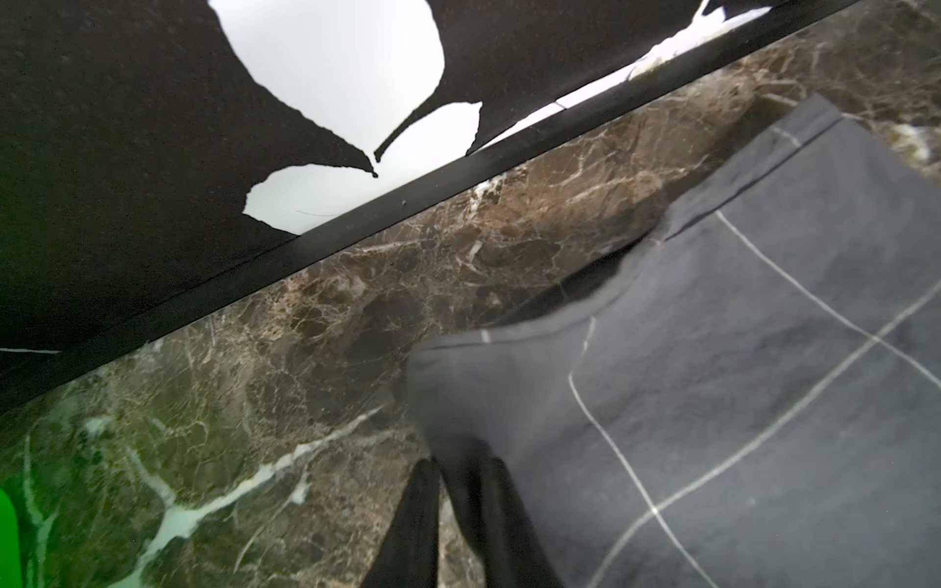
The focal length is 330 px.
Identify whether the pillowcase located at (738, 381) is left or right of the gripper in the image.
Right.
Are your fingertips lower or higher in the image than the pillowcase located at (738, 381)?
Lower.
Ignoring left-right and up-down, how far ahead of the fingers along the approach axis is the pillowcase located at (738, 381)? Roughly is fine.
Roughly 1 in.
